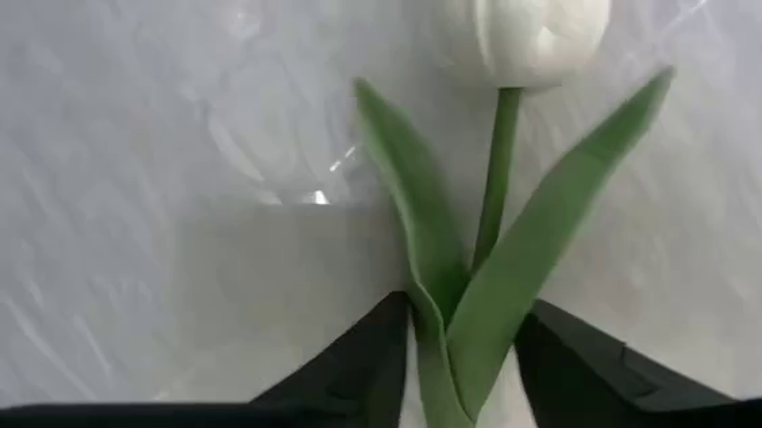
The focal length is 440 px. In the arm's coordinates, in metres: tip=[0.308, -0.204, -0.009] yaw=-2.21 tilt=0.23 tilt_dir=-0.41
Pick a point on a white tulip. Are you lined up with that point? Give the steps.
White tulip: pixel (520, 33)
Where the gripper would land: (473, 316)
Error right in the picture ≈ 0.008 m
Error up in the picture ≈ 0.062 m
Picture right, in the arm's axes = (cos(yaw), sin(yaw)) = (cos(-2.21), sin(-2.21)) = (-0.597, -0.803)
Picture up, in the arm's axes = (-sin(yaw), cos(yaw)) = (0.803, -0.597)
Move = error right * picture right + error up * picture up = 0.008 * (-0.597, -0.803) + 0.062 * (0.803, -0.597) = (0.045, -0.043) m
New position = tip + move = (0.308, -0.204) + (0.045, -0.043) = (0.353, -0.247) m
Length of the move = sqrt(0.045^2 + (-0.043)^2) = 0.062 m
Lined up (within 0.02 m)? 0.062 >= 0.02, so no
